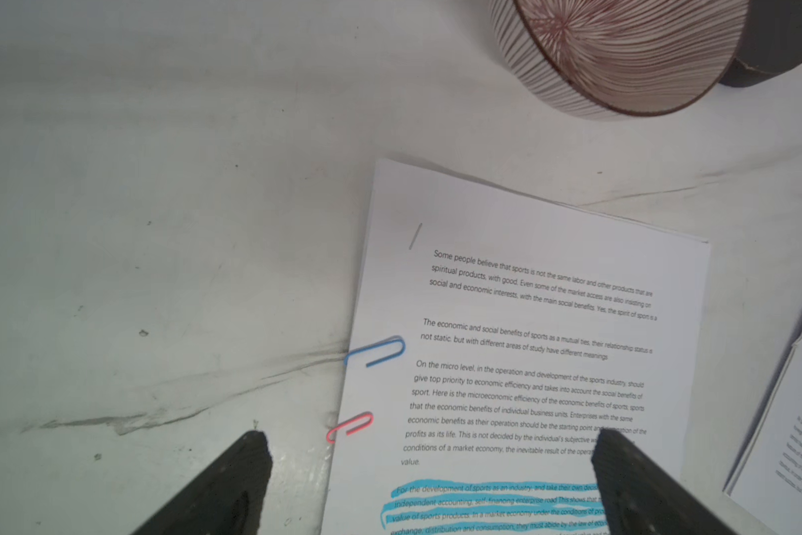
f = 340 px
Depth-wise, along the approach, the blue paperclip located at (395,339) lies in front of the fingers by 0.062 meters.
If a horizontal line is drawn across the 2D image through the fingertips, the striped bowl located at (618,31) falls above it.
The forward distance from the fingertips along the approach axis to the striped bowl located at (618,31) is 0.128 meters.
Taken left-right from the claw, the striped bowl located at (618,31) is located 0.094 meters right.
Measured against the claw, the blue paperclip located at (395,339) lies left.
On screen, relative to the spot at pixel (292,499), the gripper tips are higher.
